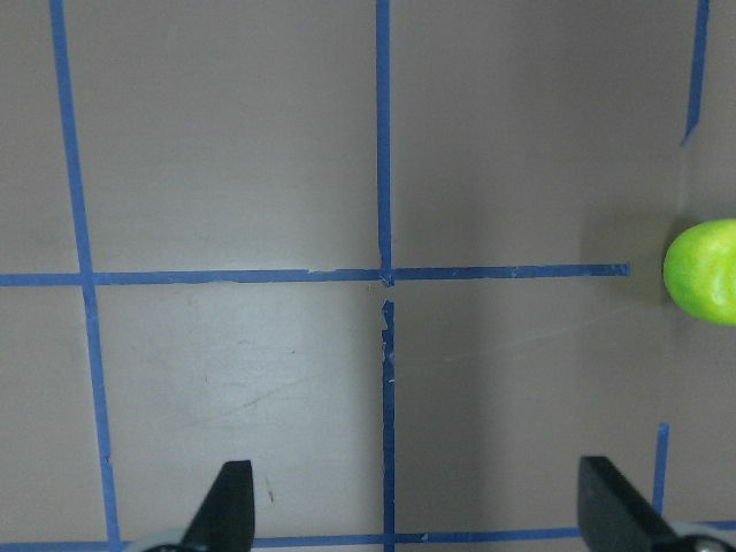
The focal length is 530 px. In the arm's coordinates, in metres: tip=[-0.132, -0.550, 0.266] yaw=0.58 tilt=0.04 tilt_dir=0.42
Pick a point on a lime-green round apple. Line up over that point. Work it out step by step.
Lime-green round apple: at (698, 270)
Spot straight below the gripper: (376, 308)
Offset right in the picture ≈ 0.232 m
Offset up in the picture ≈ 0.031 m
Picture right, in the arm's axes = (cos(yaw), sin(yaw)) = (cos(0.58), sin(0.58)) = (0.836, 0.548)
Picture up, in the arm's axes = (-sin(yaw), cos(yaw)) = (-0.548, 0.836)
Move = offset right × picture right + offset up × picture up = 0.232 × (0.836, 0.548) + 0.031 × (-0.548, 0.836) = (0.177, 0.153) m
Target = tip + move = (-0.132, -0.550) + (0.177, 0.153) = (0.045, -0.397) m
Length of the move = √(0.177² + 0.153²) = 0.234 m
Lined up before moving (within 0.02 m)? 0.234 ≥ 0.02, so no
